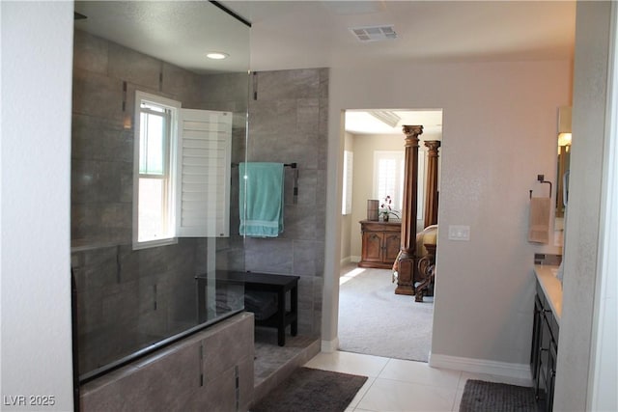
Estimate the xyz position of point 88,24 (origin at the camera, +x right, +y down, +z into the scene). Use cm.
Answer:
(-92, -76, 208)

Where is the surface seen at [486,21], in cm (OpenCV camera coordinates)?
(102, -106, 286)

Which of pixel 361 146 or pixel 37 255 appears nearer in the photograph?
pixel 37 255

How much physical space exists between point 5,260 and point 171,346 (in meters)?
1.18

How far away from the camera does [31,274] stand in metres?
1.38

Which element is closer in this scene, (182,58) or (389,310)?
(182,58)

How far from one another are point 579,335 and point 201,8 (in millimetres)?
2400

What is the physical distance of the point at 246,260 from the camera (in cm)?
450

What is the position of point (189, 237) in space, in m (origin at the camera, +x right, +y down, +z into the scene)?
(-0.74, 0.20, 3.06)

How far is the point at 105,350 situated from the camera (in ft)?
6.74

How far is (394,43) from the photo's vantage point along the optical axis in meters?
3.38

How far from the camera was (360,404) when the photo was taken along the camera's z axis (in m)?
3.24

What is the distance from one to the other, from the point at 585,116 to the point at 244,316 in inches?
82.6

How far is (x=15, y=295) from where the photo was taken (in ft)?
4.34

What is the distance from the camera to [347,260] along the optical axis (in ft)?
29.8

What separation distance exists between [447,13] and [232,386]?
2.40 m

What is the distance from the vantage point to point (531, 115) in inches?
147

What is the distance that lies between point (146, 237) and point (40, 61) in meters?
1.57

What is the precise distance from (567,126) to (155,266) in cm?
304

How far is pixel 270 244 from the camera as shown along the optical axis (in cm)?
443

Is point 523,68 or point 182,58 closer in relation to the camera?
point 182,58

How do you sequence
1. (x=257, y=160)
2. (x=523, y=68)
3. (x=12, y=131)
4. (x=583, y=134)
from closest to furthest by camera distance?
(x=12, y=131), (x=583, y=134), (x=523, y=68), (x=257, y=160)

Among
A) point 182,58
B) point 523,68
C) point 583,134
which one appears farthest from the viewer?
point 523,68
